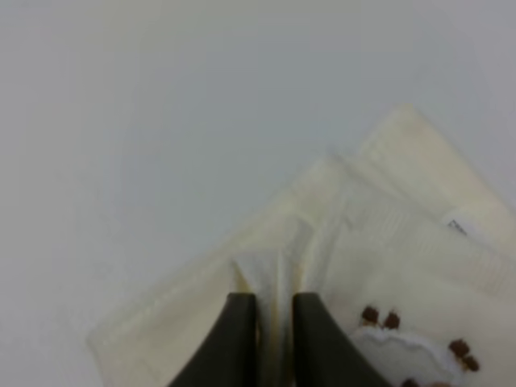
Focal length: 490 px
[INFO] the cream towel at pixel (339,267) ahead of fingertips along the gripper's axis: 40 mm
[INFO] the cream towel at pixel (339,267) lateral position vs fingertips: 25 mm right
